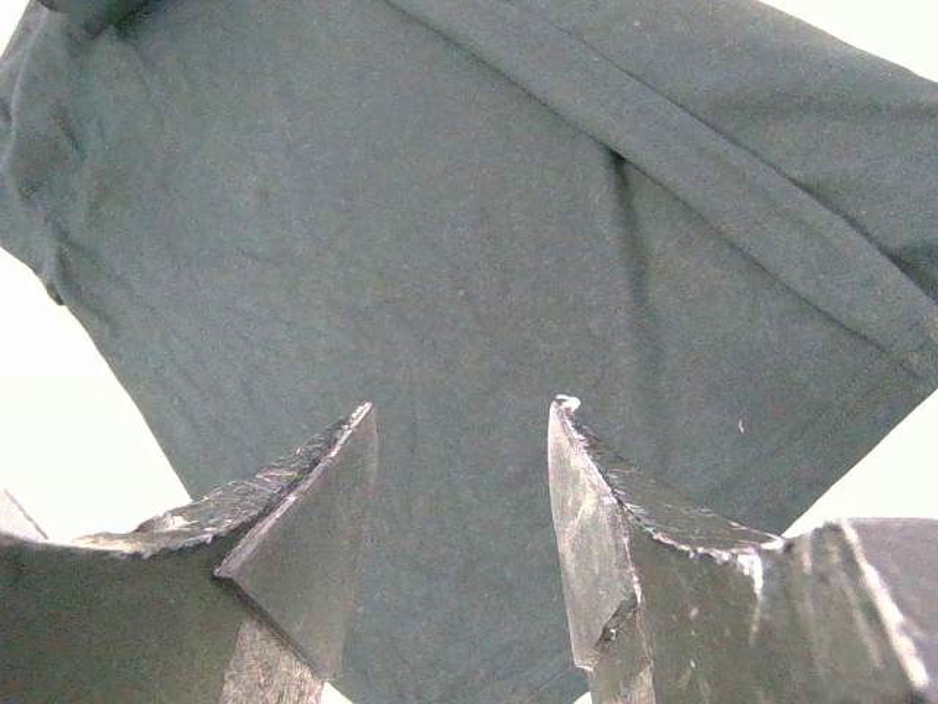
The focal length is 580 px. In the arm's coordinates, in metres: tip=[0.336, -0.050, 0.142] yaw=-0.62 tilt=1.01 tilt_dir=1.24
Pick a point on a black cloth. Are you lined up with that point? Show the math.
Black cloth: pixel (455, 213)
Spot straight below the gripper: (586, 409)
Gap right in the image ≈ -0.068 m
Gap up in the image ≈ 0.100 m
Image right, in the arm's axes = (cos(yaw), sin(yaw)) = (cos(-0.62), sin(-0.62)) = (0.814, -0.581)
Image up, in the arm's axes = (-sin(yaw), cos(yaw)) = (0.581, 0.814)
Move = gap right × image right + gap up × image up = -0.068 × (0.814, -0.581) + 0.100 × (0.581, 0.814) = (0.003, 0.121) m
Goal = tip + move = (0.336, -0.050) + (0.003, 0.121) = (0.339, 0.071) m
Length of the move = √(0.003² + 0.121²) = 0.121 m
Lined up (within 0.02 m)? 0.121 ≥ 0.02, so no
